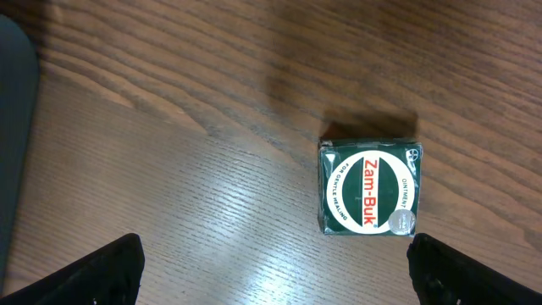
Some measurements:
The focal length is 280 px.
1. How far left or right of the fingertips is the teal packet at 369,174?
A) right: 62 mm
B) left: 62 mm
A) right: 62 mm
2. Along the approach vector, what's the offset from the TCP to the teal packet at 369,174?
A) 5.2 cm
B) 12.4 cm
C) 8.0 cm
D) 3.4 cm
C) 8.0 cm
